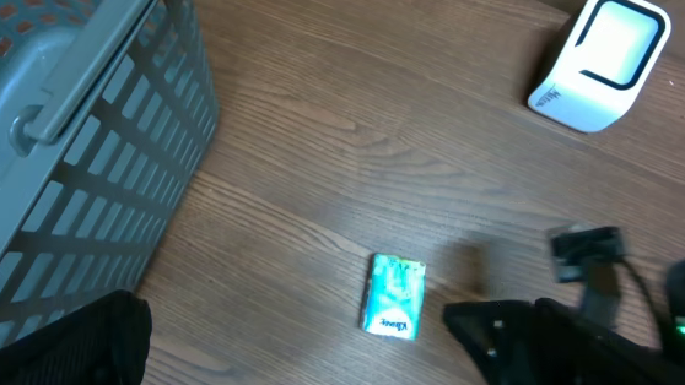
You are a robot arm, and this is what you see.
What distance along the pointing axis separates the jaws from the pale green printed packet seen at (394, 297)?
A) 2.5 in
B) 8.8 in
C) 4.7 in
B
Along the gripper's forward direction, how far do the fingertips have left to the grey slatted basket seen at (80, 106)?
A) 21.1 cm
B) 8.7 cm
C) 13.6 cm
B
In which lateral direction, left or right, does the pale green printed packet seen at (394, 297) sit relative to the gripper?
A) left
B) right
B
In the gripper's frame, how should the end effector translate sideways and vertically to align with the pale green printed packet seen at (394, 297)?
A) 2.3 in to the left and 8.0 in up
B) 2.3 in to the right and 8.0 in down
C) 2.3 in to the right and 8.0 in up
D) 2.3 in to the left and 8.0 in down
B
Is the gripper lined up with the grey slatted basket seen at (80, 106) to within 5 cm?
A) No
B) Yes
A
